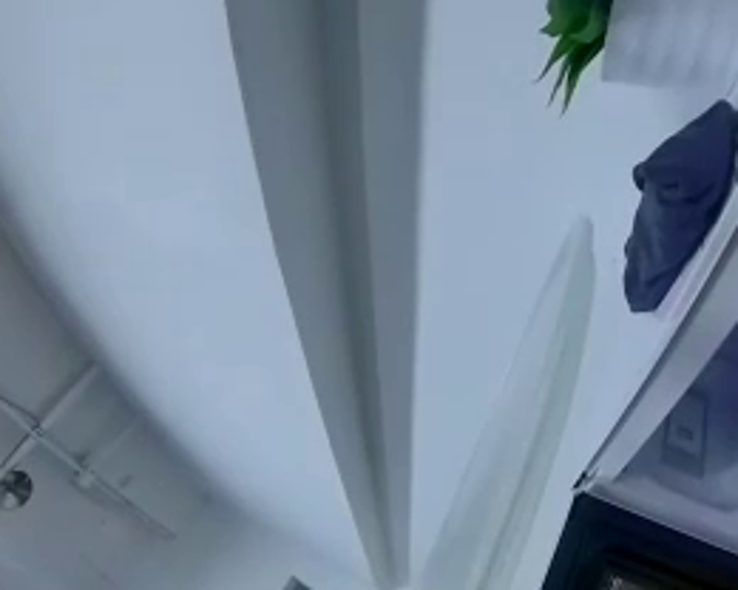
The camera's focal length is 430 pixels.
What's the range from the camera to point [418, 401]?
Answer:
983 millimeters.
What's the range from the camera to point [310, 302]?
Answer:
782 millimeters.
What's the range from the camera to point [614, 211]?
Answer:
494 millimeters.
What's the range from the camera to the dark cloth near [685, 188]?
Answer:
197 millimeters.
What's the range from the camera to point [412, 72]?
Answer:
550 millimeters.
